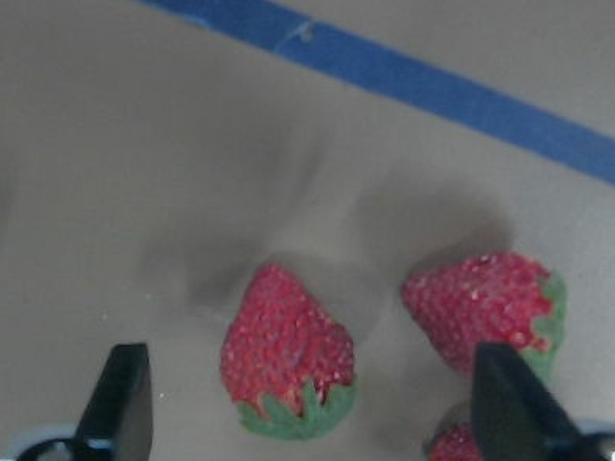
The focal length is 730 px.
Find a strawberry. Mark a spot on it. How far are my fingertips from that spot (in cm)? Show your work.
Where the fingertips would meet: pixel (311, 379), depth ≈ 15.9 cm
Strawberry: pixel (286, 352), depth ≈ 15.9 cm
Forward = object depth - fingertip depth = 15.9 - 15.9 = 0.0 cm
Right of the fingertips ≈ -0.5 cm
Down from the fingertips ≈ -0.6 cm
Distance = √(forward² + right² + down²) = √(0.0² + (-0.5)² + (-0.6)²) = 0.8 cm
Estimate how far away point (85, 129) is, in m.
0.155
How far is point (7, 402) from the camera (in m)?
0.190
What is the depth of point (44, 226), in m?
0.165
